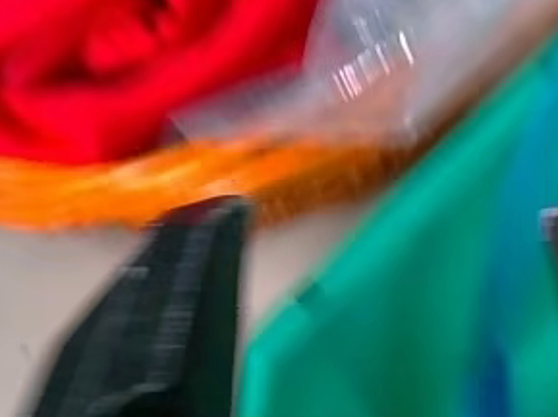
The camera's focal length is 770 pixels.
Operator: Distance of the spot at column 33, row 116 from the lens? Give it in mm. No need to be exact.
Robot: About 248 millimetres
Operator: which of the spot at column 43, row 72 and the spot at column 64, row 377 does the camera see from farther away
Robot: The spot at column 43, row 72
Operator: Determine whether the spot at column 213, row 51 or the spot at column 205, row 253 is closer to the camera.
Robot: The spot at column 205, row 253
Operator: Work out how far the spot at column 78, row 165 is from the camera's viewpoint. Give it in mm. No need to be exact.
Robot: About 244 millimetres
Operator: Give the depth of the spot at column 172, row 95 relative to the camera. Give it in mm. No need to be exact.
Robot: About 230 millimetres
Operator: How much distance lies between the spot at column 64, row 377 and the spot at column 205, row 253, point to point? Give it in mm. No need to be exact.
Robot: About 19 millimetres
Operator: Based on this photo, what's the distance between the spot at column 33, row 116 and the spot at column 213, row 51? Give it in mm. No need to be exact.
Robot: About 63 millimetres
